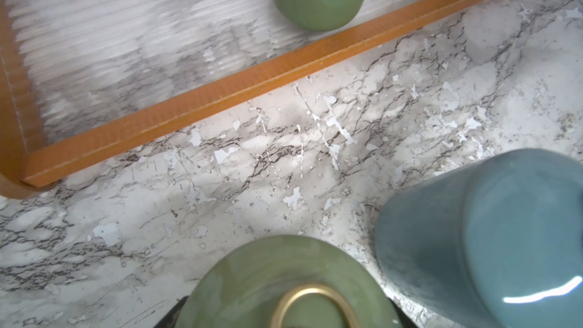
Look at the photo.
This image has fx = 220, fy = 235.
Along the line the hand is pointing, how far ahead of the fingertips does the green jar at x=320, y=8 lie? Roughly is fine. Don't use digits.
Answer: five inches
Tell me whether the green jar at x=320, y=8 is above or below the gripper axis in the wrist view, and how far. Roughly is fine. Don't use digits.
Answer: five inches up
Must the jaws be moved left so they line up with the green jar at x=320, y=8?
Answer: no
